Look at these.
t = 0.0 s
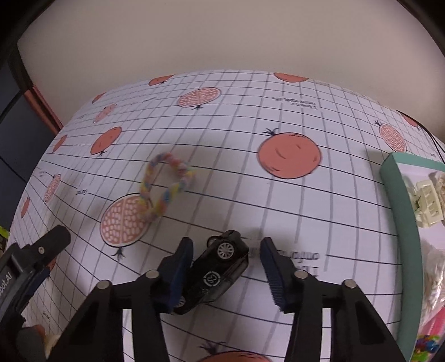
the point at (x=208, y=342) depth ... 0.086 metres
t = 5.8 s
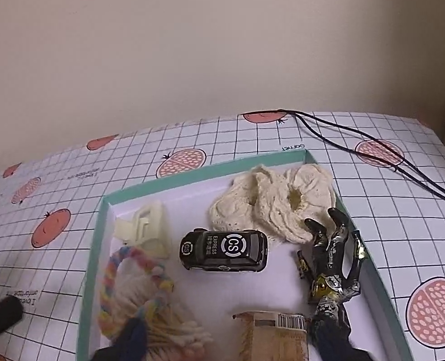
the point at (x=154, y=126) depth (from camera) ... 0.488 metres
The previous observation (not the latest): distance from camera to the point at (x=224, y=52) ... 0.292 metres
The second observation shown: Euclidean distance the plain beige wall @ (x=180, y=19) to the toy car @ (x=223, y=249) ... 0.372 metres
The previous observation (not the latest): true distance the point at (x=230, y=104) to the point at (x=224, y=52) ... 0.171 metres
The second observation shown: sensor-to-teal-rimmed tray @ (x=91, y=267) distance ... 0.226 metres
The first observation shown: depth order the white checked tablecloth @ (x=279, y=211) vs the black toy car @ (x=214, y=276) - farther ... the white checked tablecloth
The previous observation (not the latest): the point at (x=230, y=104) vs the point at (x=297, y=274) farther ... the point at (x=230, y=104)
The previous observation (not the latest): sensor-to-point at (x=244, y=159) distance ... 0.173 metres
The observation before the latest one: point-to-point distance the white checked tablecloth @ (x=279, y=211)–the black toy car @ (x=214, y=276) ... 0.075 metres
